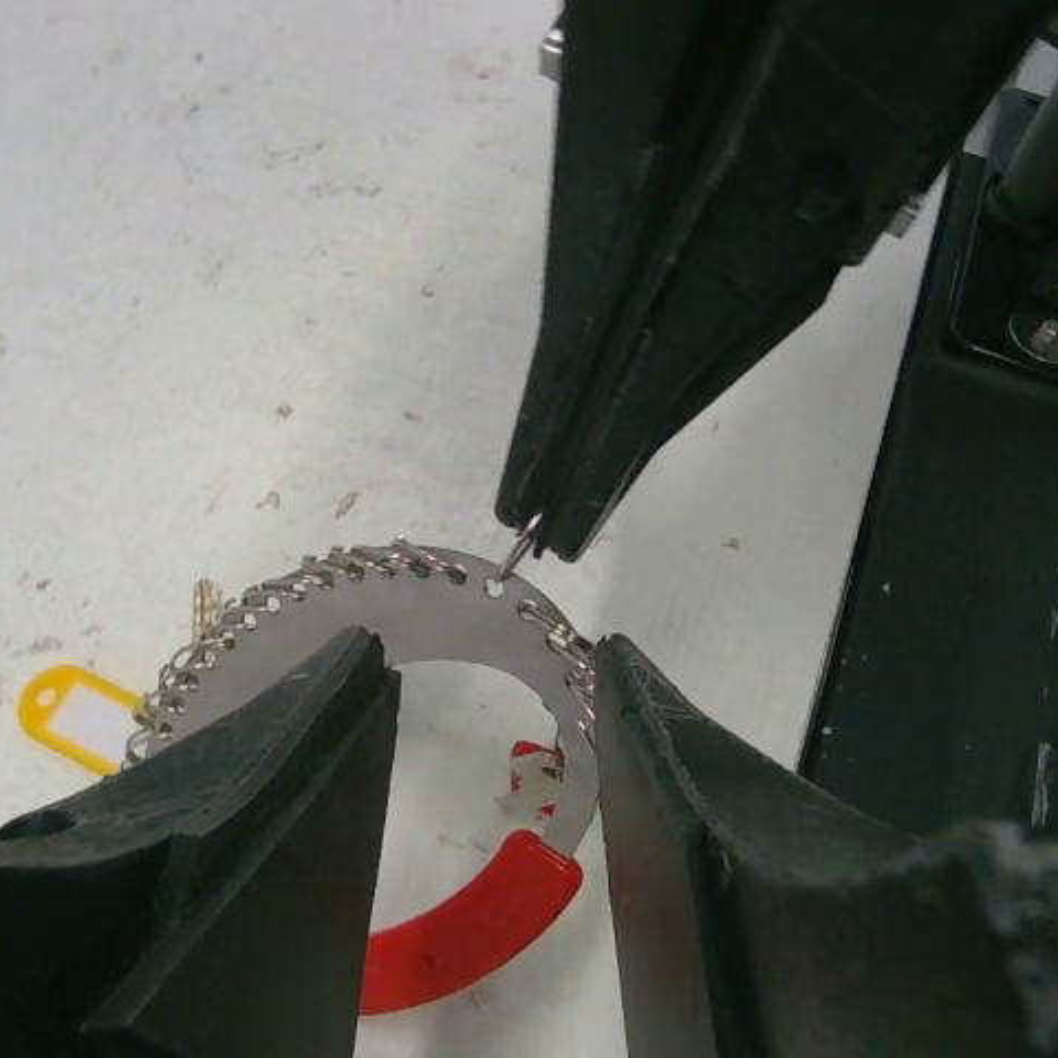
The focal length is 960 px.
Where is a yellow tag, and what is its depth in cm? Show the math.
Position in the image: (73, 706)
Edges: (59, 753), (96, 675)
Span in pixels = sqrt((96 - 59)^2 + (753 - 675)^2) = 86 px
Real span: about 2.3 cm
Distance = focal length * real span / span in pixels = 960 * 2.3 / 86 = 25.7 cm
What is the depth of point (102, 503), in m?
0.297
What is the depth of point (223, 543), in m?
0.293
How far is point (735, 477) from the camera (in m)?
0.325
